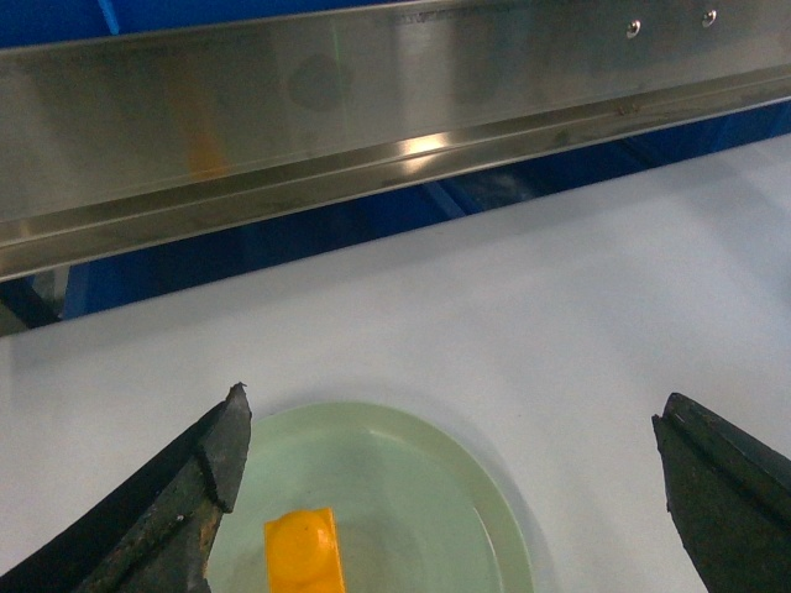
planar fingertip move to the yellow block: left: 48 mm, down: 108 mm
end effector to the yellow block axial: 42 mm
